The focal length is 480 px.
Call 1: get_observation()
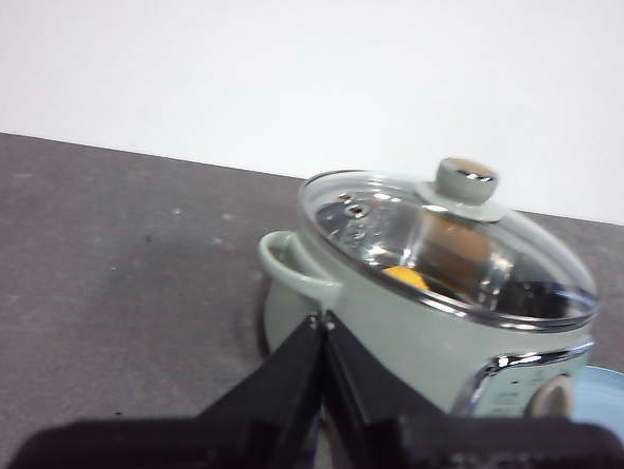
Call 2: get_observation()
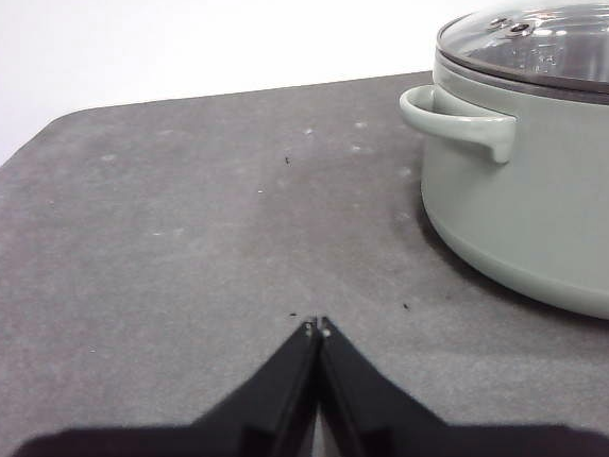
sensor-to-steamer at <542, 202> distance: 242 mm.
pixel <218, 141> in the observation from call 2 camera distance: 590 mm.
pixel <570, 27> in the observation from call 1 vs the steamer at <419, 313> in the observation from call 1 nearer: The steamer at <419, 313> in the observation from call 1.
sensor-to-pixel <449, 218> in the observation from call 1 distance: 354 mm.
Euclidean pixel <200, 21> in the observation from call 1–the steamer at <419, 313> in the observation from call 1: 609 mm.
